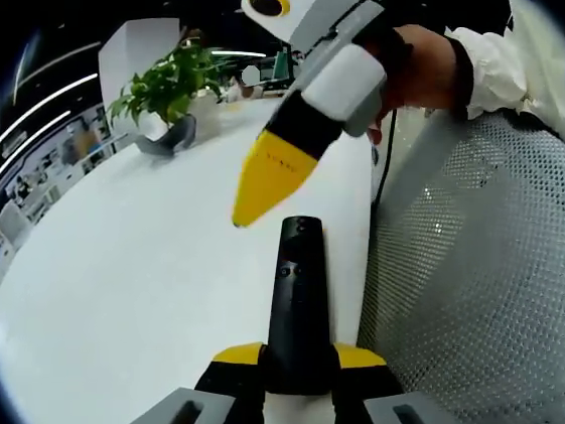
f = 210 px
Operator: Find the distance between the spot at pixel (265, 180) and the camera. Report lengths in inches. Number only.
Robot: 3.4
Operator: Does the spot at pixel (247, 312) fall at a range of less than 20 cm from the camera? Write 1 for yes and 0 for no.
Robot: 1
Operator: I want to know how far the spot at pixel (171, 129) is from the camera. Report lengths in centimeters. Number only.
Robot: 51.2
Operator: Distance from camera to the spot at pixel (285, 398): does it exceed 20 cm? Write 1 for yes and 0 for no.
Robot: 0
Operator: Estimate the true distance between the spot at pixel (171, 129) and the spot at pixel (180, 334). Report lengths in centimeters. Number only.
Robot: 55.7
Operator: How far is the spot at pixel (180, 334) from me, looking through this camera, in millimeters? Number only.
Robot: 129
